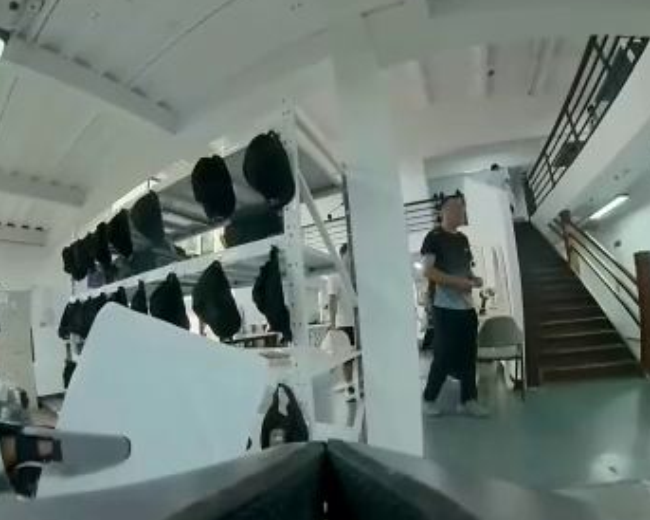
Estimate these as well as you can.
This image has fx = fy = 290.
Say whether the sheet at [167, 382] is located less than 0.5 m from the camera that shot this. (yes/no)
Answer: yes
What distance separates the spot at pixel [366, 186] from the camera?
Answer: 1.289 m
